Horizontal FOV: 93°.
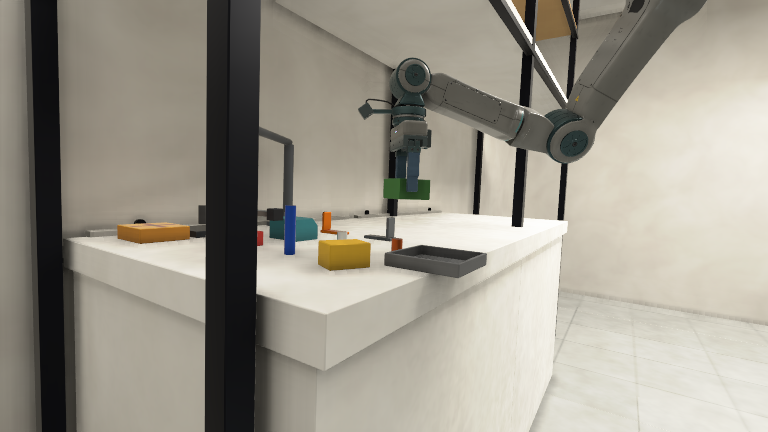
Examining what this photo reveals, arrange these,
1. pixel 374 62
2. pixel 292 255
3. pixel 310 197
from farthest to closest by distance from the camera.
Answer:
pixel 374 62 → pixel 310 197 → pixel 292 255

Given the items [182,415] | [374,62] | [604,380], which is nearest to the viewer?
[182,415]

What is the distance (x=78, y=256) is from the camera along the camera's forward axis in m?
0.712

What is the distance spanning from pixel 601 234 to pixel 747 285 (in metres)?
1.100

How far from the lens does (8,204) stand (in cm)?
69.9

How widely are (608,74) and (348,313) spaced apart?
67.3 cm

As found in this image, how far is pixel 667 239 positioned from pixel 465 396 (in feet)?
11.227

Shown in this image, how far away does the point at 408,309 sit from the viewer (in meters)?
0.509

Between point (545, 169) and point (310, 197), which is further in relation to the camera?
point (545, 169)

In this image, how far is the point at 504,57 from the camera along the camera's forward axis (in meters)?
1.533

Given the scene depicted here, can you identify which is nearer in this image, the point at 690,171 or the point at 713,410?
the point at 713,410

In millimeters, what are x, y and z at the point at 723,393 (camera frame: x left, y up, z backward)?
(-1730, -905, -1874)

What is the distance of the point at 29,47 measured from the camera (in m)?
0.675

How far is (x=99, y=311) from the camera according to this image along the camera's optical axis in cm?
69.2

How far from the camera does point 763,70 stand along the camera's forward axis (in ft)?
9.553

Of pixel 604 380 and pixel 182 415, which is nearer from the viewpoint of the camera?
pixel 182 415

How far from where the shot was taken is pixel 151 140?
90.1 cm

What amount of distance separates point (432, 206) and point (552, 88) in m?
0.897

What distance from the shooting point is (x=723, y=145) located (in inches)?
120.32

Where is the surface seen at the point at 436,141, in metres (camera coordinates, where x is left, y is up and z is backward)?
(-0.319, 0.453, -2.237)

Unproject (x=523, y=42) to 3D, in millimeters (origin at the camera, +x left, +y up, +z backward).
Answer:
(-489, 608, -1289)

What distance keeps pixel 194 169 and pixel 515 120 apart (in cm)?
82.2

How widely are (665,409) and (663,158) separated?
2417mm
